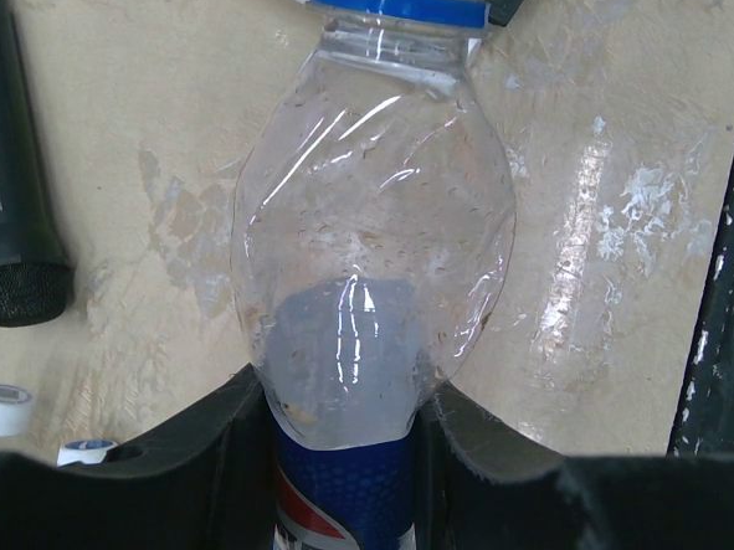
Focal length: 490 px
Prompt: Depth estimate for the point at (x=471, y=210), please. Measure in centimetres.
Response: 9.0cm

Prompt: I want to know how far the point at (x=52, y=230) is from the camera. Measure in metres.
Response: 0.293m

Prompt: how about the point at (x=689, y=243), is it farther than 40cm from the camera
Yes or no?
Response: no

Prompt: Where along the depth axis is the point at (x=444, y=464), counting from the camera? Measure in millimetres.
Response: 77mm

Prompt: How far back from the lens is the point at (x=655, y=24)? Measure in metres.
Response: 0.263m

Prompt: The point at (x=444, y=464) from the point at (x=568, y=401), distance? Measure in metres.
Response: 0.209m

